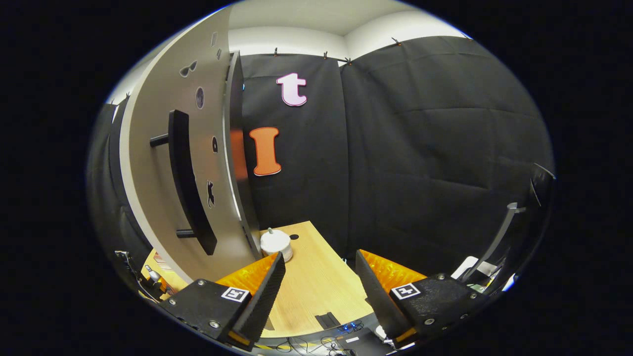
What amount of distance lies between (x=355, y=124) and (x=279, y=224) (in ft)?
2.760

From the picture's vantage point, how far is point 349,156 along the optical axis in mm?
1009

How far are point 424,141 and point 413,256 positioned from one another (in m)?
0.627

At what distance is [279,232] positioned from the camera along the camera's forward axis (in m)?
0.618

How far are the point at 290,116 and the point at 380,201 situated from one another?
73.0 cm

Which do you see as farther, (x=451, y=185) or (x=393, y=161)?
(x=393, y=161)

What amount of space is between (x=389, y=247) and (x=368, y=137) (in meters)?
0.718

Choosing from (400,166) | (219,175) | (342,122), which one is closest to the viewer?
(219,175)

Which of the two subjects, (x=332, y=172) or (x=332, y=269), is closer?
(x=332, y=269)

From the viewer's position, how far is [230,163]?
37.3cm

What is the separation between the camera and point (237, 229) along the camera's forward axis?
37.7 centimetres

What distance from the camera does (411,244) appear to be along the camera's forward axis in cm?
62.3

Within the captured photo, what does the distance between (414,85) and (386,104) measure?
202 millimetres

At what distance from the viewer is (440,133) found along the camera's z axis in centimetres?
44.8

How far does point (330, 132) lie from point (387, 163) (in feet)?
1.343

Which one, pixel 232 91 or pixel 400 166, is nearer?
pixel 232 91

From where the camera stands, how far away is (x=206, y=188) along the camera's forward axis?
0.217 metres

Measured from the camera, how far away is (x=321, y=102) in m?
0.860

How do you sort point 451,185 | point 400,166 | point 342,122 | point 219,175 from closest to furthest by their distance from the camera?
point 219,175 → point 451,185 → point 400,166 → point 342,122

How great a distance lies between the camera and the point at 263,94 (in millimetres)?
712

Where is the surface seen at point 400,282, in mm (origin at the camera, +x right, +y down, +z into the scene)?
(57, 78, 75)

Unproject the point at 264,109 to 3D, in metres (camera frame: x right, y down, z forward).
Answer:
(-0.284, -0.441, 0.738)

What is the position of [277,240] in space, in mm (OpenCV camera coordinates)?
(-162, 267, 583)
